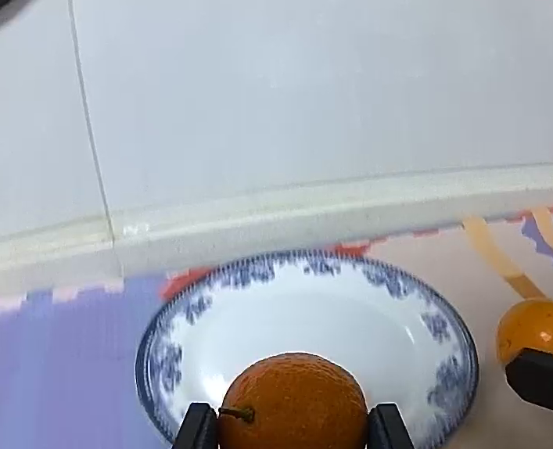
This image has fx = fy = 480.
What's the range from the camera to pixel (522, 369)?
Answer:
about 12.0 centimetres
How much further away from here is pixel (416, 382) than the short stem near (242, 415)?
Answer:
about 17.2 centimetres
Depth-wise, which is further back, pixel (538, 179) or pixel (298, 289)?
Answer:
pixel (538, 179)
